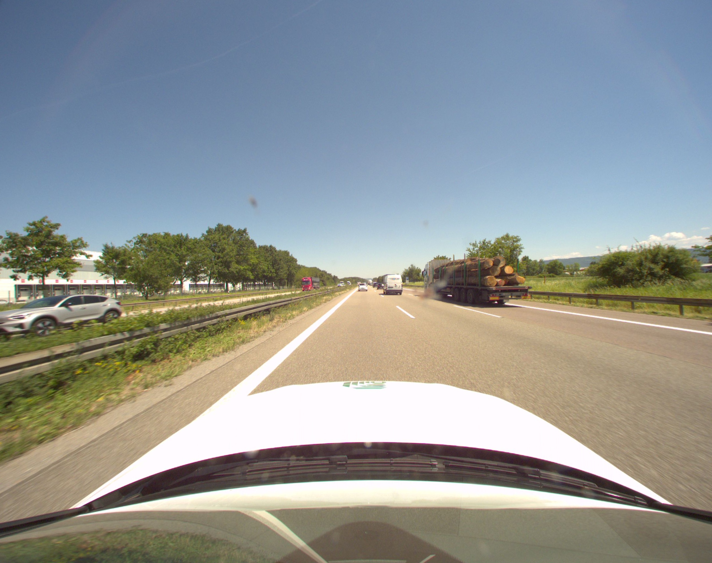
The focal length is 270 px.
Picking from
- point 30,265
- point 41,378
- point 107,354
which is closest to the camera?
point 41,378

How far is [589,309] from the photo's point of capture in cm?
1391

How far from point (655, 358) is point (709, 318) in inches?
340

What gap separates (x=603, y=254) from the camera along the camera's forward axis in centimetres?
2119

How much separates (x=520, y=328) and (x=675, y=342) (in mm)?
3292

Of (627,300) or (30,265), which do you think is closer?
(627,300)

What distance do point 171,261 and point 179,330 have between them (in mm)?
58222

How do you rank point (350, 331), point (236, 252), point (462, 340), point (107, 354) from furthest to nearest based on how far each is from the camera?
point (236, 252) → point (350, 331) → point (462, 340) → point (107, 354)

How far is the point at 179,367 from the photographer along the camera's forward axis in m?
5.07

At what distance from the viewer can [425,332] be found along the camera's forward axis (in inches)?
318

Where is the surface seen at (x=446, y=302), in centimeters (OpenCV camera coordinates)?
(655, 169, 2039)

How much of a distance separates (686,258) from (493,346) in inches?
809

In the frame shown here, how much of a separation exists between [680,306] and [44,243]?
57.5 m

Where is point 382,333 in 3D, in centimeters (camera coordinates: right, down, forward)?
(66, 159, 810)

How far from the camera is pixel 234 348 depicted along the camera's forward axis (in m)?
6.51

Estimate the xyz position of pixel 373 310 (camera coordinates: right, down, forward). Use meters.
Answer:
(0.69, 1.68, 15.00)

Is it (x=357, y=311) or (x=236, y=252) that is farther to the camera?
(x=236, y=252)

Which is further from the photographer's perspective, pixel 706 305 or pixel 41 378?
pixel 706 305

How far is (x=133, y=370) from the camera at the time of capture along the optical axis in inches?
177

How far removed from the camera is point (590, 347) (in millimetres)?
6040

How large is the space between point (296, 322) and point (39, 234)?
4165cm

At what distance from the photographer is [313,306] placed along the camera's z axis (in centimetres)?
1738

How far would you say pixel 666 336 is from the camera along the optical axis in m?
7.14
